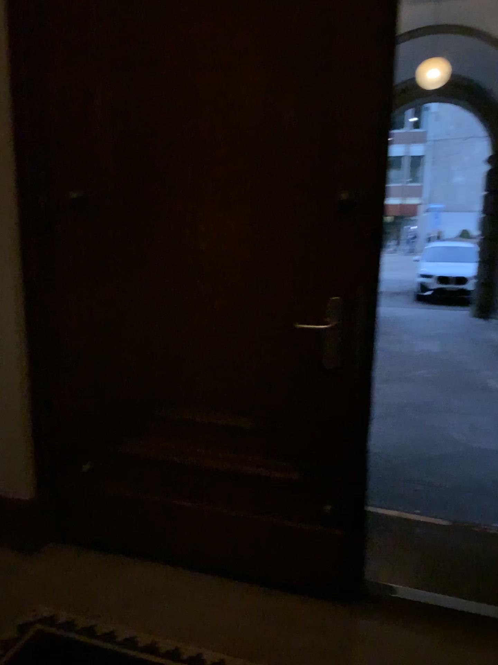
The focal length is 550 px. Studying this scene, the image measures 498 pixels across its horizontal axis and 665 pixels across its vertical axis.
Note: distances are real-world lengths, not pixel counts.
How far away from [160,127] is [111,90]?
0.75ft

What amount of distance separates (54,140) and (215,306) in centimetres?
88

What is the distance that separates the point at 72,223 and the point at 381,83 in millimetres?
1220

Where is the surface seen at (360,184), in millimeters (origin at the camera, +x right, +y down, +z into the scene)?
(357, -445, 1738)

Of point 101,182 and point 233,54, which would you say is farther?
point 101,182

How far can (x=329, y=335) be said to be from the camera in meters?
1.84

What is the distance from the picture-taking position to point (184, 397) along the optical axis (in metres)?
2.11

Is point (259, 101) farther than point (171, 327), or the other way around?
point (171, 327)

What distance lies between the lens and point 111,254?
6.85 ft

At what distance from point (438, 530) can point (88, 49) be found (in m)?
2.40

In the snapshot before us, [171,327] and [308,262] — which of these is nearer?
[308,262]

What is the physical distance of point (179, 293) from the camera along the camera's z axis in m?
2.04

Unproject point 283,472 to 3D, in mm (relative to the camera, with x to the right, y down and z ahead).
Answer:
(128, 541, 2014)

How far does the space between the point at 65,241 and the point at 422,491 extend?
11.4 feet

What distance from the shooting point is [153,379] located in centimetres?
213

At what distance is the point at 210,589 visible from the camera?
6.74 ft

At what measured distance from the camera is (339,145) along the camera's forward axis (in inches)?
68.3

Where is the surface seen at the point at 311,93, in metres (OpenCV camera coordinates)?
(0.20, -0.73, 1.74)

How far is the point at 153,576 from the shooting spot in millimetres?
2123

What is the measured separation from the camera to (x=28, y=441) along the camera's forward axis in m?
2.29

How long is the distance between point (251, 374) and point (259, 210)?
58cm
